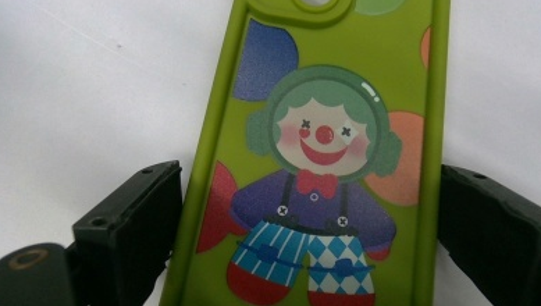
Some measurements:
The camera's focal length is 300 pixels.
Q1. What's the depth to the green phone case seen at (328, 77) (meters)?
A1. roughly 0.100 meters

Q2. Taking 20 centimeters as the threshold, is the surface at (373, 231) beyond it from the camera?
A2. no

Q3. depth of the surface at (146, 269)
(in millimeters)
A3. roughly 69 millimeters

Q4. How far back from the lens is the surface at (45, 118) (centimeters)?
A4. roughly 11.1 centimeters

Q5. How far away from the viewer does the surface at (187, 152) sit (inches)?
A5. roughly 4.2 inches

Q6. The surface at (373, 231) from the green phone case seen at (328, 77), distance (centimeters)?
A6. roughly 5.1 centimeters

